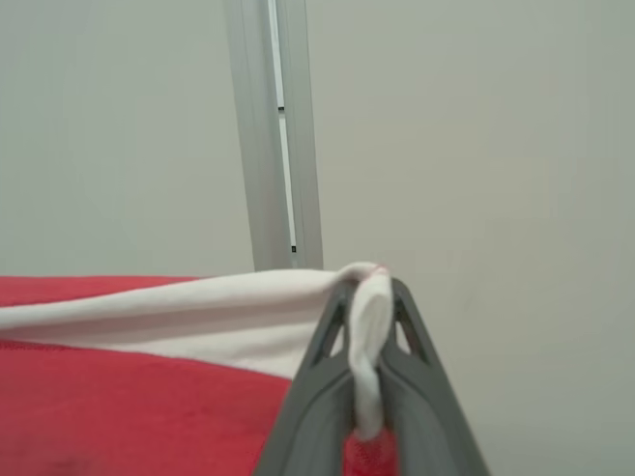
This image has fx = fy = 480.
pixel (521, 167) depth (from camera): 38.2 centimeters.
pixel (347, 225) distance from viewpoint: 45.5 centimeters.
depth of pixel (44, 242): 62.2 centimeters.
